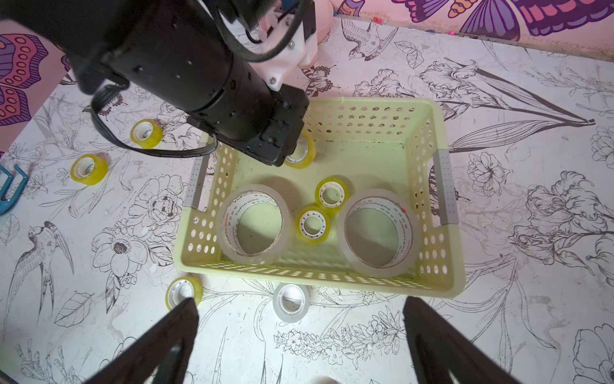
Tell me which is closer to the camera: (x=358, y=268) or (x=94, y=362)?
(x=358, y=268)

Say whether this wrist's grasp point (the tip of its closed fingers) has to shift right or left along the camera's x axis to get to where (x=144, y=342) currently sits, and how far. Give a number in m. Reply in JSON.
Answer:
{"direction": "left", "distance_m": 0.052}

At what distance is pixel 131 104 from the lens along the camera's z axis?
42.3 cm

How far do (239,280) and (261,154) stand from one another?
189 mm

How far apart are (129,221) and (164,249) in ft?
0.263

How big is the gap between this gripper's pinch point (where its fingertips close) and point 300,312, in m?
0.193

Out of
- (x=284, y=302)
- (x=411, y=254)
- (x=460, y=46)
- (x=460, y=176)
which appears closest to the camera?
(x=411, y=254)

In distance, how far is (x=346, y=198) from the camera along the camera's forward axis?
11.88 inches

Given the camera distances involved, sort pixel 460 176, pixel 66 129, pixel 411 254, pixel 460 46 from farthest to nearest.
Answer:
pixel 66 129
pixel 460 46
pixel 460 176
pixel 411 254

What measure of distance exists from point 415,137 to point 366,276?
0.625 ft

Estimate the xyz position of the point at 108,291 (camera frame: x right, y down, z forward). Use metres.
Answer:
(-0.279, 0.139, 0.313)

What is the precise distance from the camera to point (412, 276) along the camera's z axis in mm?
281

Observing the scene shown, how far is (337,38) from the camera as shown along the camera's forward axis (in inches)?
16.61

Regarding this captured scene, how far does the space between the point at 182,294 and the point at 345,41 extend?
19.20 inches

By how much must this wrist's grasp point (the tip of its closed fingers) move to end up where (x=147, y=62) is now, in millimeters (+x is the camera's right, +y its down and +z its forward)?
(-76, -109, 11)

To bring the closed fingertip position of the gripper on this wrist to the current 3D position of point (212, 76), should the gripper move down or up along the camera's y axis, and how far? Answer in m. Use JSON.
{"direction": "up", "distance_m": 0.114}

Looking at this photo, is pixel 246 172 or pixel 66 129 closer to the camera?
pixel 246 172

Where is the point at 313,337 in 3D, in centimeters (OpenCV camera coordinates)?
(1.6, 17.4, 27.1)

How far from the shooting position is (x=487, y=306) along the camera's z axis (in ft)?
0.866

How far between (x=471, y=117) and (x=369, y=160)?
178mm

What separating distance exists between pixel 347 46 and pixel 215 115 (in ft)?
1.197

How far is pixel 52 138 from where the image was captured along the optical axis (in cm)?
41.2

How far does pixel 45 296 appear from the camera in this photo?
0.319 metres

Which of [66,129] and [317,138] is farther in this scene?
[66,129]

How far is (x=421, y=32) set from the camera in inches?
16.04

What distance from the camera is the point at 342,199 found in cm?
30.3

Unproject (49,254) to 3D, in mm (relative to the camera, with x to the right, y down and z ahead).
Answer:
(-395, 97, 339)
